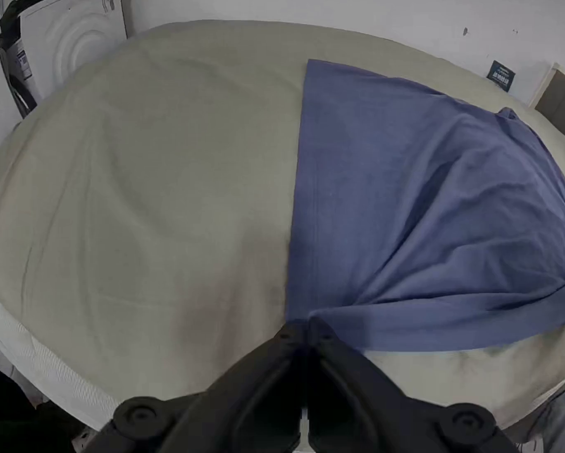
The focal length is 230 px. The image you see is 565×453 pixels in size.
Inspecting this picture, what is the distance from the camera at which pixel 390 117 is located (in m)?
0.277

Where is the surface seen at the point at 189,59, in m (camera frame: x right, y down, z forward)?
(-0.203, -0.342, 0.386)

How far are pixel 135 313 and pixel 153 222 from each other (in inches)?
3.01

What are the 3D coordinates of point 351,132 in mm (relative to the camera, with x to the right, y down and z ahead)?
(81, -113, 256)

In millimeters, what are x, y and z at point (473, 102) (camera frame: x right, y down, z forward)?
(455, -306, 387)

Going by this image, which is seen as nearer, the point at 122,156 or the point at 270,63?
the point at 122,156

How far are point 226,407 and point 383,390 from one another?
46 millimetres

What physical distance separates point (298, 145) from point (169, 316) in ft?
0.653

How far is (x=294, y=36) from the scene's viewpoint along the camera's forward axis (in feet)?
1.723

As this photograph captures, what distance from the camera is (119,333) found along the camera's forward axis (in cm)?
14.4

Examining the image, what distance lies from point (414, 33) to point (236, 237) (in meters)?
1.153

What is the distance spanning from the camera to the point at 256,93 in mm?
294

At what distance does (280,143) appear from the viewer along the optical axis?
23.9cm

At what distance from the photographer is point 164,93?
29.9 cm

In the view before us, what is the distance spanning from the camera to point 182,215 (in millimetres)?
189

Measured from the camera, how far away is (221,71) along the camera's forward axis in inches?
13.37

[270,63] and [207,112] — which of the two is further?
[270,63]

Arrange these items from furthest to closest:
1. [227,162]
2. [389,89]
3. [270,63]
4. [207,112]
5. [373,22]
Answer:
1. [373,22]
2. [270,63]
3. [389,89]
4. [207,112]
5. [227,162]

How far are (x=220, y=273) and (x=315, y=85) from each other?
0.297 meters

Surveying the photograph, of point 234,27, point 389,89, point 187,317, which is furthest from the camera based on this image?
point 234,27

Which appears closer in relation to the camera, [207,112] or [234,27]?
[207,112]

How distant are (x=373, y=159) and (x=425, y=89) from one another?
266 mm

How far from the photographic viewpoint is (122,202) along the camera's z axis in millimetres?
195
